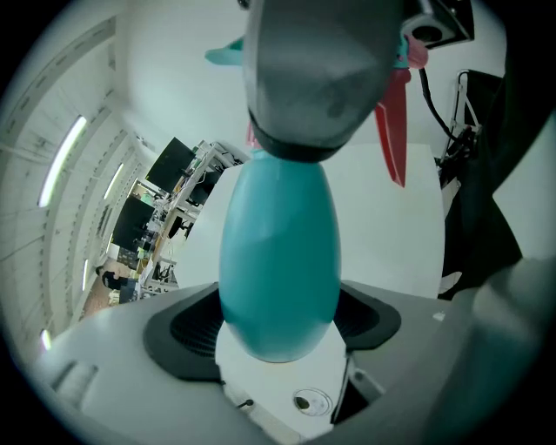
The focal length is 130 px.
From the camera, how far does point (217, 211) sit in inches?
19.89

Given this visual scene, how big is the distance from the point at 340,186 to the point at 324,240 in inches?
9.21

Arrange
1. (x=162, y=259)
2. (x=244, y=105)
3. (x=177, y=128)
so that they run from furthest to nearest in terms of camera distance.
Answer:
(x=162, y=259) → (x=177, y=128) → (x=244, y=105)

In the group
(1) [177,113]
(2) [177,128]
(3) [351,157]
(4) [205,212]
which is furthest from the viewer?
(2) [177,128]

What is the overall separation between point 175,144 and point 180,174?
0.367 metres

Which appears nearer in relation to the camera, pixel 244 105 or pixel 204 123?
pixel 244 105

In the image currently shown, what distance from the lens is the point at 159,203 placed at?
1.572 meters

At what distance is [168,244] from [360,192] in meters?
4.630

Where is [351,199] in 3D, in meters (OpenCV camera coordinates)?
(0.137, -0.042, 0.223)

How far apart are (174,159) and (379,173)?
1.860m

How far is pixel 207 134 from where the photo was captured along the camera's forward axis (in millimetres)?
1378

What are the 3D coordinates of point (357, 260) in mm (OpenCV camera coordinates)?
(122, 60, 182)

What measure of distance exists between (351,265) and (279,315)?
173 millimetres

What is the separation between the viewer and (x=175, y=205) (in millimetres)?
1215

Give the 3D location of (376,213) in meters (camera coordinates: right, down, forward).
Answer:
(0.164, -0.014, 0.189)

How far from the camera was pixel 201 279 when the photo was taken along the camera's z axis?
1.248ft

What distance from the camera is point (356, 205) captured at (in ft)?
0.705

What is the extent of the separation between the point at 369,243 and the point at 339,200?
9.7cm

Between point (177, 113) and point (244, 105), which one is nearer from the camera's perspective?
point (244, 105)

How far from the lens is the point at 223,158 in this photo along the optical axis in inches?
59.21

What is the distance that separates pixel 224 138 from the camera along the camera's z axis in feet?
4.480

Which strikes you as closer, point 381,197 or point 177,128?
point 381,197

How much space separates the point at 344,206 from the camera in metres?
0.227
